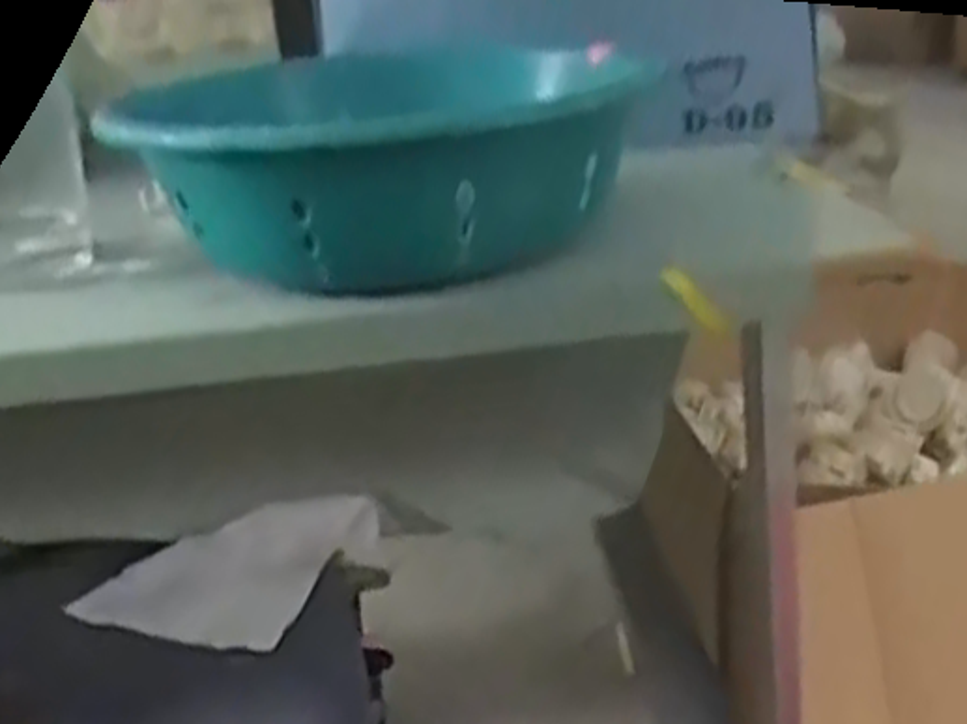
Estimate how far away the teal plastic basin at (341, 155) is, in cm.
62.7
